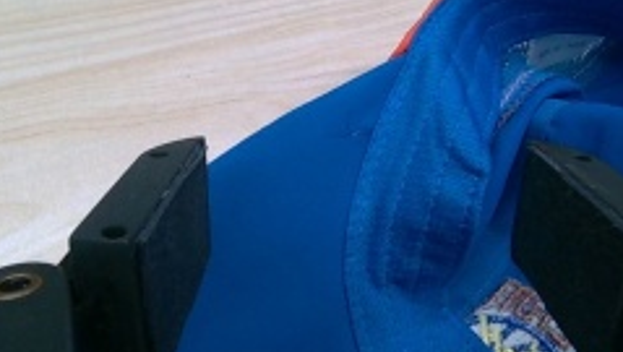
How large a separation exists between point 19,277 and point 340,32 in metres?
0.165

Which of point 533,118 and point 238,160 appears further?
point 533,118

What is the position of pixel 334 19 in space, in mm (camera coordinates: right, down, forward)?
(9, -60, 219)

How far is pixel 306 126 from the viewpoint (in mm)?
134

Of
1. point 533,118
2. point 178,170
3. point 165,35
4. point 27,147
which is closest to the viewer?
point 178,170

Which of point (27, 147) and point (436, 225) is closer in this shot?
point (436, 225)

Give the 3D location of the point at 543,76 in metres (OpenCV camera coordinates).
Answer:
(0.067, -0.029, 0.163)

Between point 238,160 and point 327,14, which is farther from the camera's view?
point 327,14

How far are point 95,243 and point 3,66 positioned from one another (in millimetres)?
155

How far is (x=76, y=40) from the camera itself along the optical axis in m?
0.206

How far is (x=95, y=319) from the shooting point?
2.91 inches

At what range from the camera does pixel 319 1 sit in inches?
8.85

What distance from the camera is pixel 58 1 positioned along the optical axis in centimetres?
21.8

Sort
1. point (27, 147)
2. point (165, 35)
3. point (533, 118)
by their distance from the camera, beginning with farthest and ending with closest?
1. point (165, 35)
2. point (27, 147)
3. point (533, 118)

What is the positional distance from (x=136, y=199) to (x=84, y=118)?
117 millimetres

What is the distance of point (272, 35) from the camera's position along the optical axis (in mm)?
213

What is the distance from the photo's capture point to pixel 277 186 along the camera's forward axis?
0.132 m

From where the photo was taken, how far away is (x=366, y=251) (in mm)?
138

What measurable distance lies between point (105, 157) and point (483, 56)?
0.390 ft

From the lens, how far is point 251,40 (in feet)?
0.690

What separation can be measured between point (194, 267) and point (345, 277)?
0.164 feet

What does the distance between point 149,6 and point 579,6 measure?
152mm

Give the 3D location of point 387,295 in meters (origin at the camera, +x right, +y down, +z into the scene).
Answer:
(0.019, 0.030, 0.139)
